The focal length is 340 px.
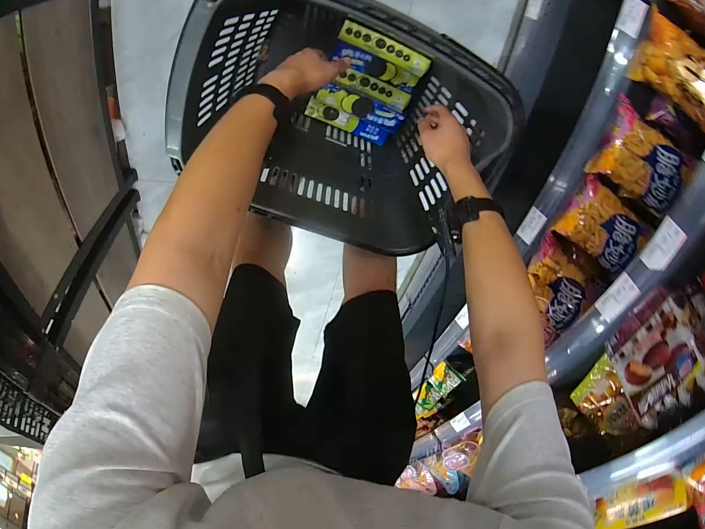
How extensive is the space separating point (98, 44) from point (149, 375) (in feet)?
3.070

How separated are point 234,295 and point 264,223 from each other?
0.701 ft

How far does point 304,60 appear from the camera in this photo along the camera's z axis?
0.388m

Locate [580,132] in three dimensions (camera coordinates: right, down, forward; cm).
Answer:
(45.5, -25.3, 51.9)

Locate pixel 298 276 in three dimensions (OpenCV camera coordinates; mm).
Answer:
(-230, 53, 1435)

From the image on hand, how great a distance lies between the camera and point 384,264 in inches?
26.91

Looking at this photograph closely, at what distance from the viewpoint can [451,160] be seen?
17.79 inches

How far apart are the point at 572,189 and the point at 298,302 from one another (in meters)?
1.214

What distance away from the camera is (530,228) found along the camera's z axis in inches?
26.85

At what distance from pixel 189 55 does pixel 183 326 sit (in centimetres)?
38.0

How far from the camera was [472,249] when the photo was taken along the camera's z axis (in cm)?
39.4

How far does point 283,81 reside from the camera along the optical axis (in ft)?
1.152

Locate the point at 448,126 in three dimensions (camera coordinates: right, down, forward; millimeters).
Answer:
(153, -213, 482)

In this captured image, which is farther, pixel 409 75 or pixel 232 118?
pixel 409 75

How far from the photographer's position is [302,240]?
4.476 feet

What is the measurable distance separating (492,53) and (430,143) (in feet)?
1.743

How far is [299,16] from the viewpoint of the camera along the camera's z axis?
665 mm

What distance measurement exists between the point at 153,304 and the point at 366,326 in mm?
440

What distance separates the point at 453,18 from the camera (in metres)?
0.638
